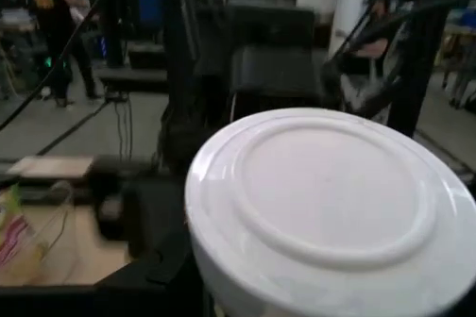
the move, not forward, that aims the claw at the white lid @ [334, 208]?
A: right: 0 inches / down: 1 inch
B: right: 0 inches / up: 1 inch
B
